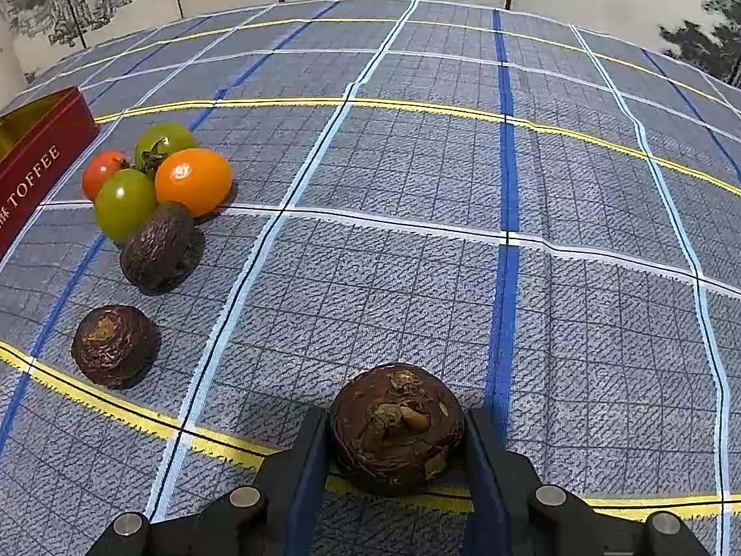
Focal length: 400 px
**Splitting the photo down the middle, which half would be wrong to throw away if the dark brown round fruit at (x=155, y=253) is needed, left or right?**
left

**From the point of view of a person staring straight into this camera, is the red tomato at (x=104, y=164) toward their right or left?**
right

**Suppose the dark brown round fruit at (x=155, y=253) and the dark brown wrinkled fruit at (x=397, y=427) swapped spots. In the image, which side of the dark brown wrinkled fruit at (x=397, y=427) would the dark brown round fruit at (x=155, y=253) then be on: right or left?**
right

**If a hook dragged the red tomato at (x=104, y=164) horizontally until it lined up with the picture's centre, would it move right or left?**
right

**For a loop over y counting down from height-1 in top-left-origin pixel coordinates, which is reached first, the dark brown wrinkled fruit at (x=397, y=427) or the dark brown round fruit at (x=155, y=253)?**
the dark brown wrinkled fruit

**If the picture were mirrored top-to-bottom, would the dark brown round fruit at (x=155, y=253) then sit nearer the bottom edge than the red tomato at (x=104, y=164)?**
no

